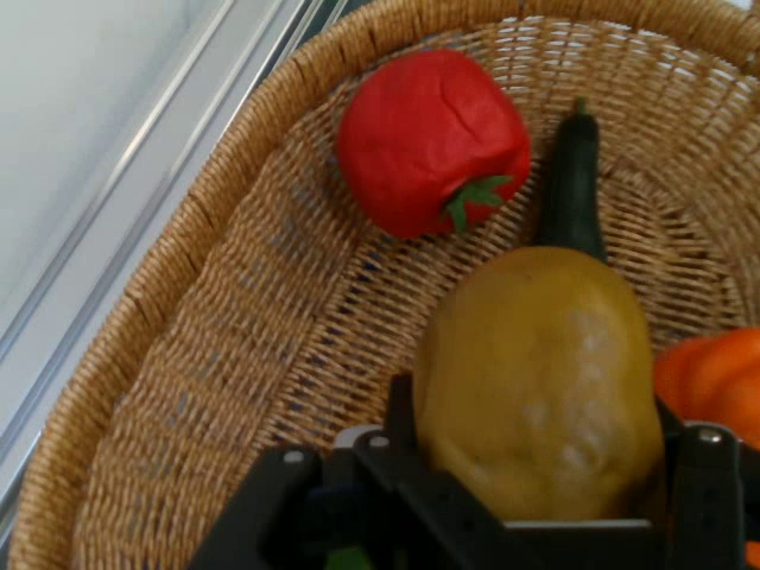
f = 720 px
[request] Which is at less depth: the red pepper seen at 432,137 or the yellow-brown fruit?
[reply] yellow-brown fruit
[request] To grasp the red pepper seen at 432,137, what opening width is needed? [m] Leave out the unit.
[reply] 0.071
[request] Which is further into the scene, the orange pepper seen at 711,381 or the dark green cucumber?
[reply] dark green cucumber
